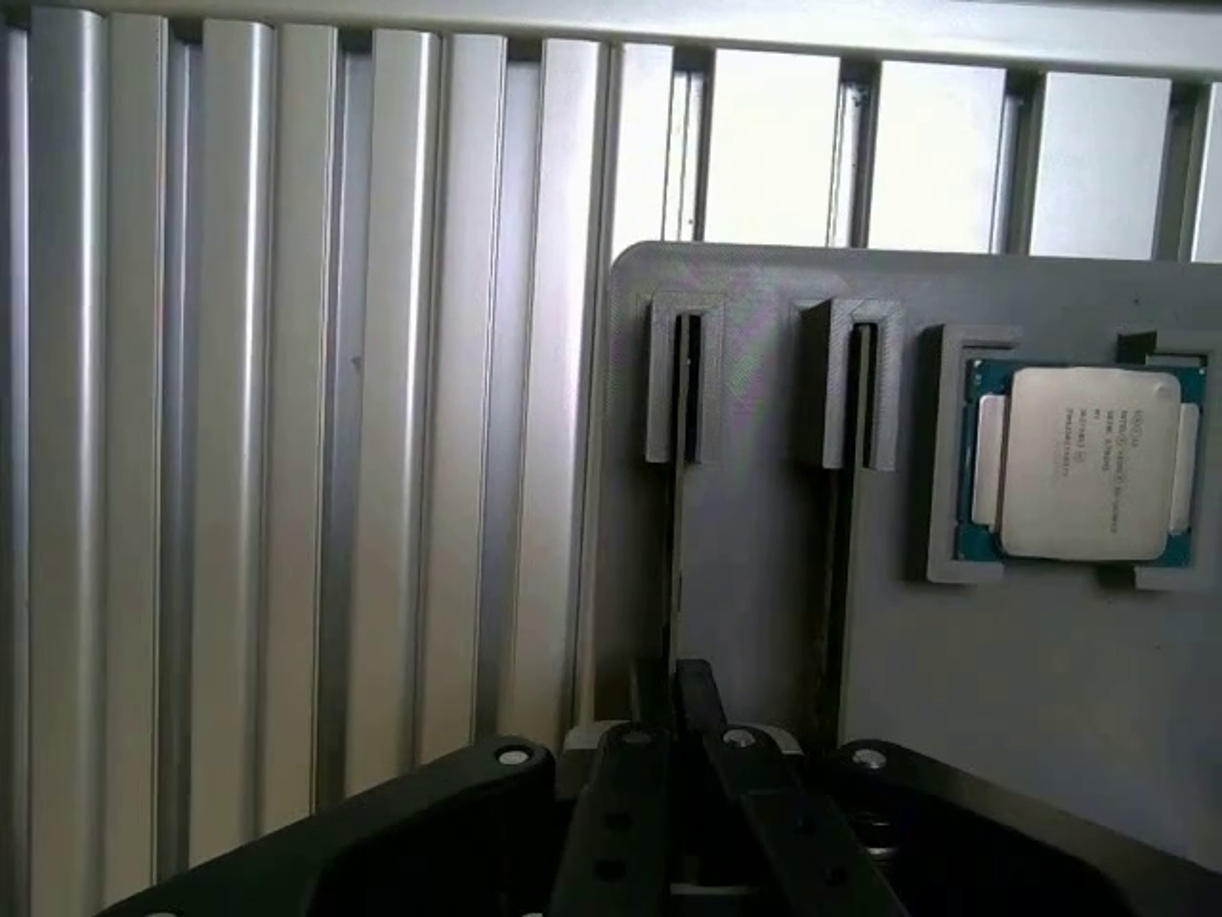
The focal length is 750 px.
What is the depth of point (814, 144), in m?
0.18
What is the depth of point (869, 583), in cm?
17.9
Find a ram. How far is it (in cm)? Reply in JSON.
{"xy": [673, 554], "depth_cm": 17.4}
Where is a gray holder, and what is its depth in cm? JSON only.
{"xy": [1070, 690], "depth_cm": 18.1}
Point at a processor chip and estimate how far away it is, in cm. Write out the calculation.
Pixel: (1087, 465)
Opposite edges: (1082, 560), (1098, 368)
Span in pixels = √((1098 − 1082)² + (560 − 368)²) = 193 px
Real span ≈ 4.3 cm
Depth = focal length × real span / span in pixels = 750 × 4.3 / 193 = 16.7 cm
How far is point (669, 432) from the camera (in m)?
0.17
